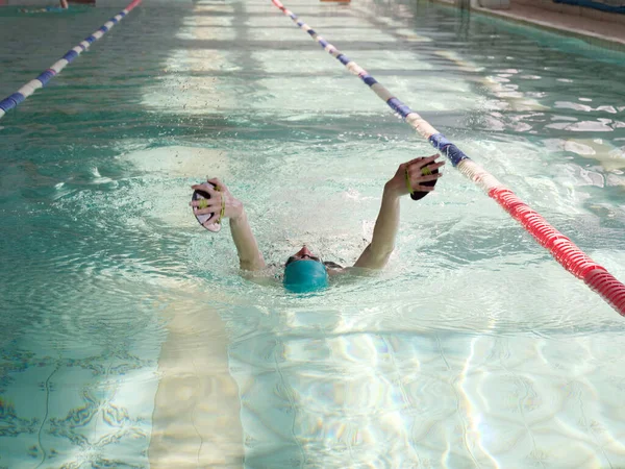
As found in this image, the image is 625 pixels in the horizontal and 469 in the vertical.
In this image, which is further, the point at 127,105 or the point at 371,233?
the point at 127,105

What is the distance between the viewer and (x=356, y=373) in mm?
2424

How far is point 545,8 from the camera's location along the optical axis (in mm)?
14109

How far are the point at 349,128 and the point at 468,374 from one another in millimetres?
3593

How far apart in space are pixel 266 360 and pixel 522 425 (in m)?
0.81

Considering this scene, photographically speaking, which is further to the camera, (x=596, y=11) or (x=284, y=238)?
(x=596, y=11)

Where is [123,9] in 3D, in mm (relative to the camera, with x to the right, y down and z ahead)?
(-3551, -4216, 15242)

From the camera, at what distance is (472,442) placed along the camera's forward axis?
2.07 metres

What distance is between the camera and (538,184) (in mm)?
4461

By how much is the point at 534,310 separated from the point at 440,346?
50 cm

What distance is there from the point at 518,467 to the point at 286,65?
727 cm

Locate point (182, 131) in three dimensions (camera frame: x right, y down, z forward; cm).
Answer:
(-91, -72, 571)

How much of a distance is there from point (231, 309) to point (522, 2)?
45.6 feet

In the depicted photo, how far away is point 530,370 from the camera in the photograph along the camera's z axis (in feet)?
7.97

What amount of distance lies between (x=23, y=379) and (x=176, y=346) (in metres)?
0.47

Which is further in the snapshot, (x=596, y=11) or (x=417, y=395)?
(x=596, y=11)

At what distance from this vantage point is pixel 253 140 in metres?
5.48

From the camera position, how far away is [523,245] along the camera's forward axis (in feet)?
11.6

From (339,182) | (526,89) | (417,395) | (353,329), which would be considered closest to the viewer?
(417,395)

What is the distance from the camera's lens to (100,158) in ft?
16.3

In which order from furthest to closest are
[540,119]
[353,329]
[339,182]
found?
1. [540,119]
2. [339,182]
3. [353,329]

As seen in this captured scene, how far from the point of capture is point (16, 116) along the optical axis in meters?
6.04

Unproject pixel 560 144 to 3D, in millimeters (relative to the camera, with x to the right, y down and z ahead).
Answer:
(1625, -589, 5309)
